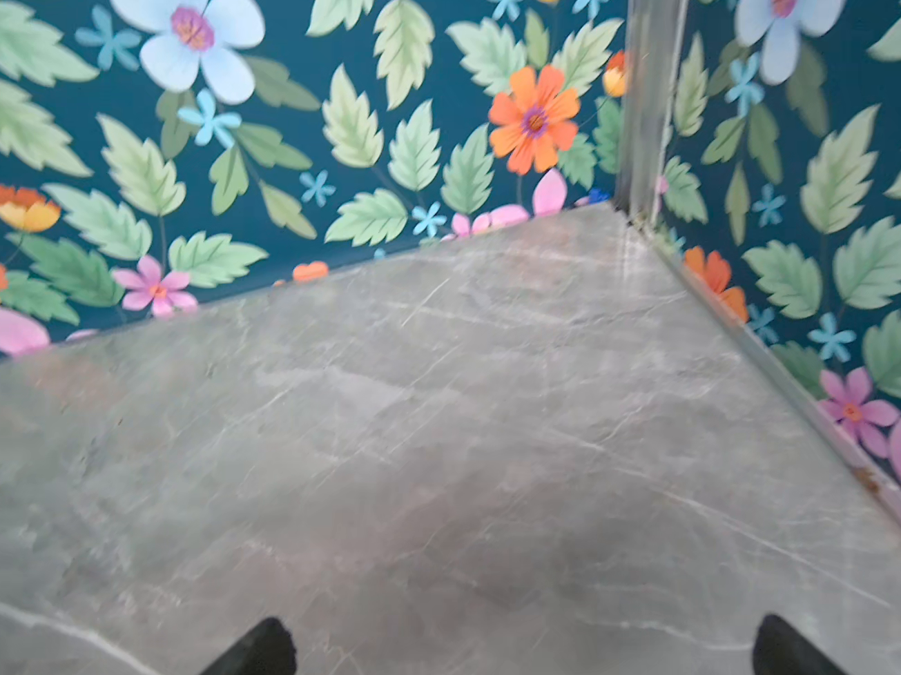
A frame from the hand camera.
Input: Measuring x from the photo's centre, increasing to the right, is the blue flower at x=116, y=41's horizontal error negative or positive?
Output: negative
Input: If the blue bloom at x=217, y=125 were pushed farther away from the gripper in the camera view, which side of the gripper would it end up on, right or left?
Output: left
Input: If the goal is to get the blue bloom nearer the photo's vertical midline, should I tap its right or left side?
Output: left
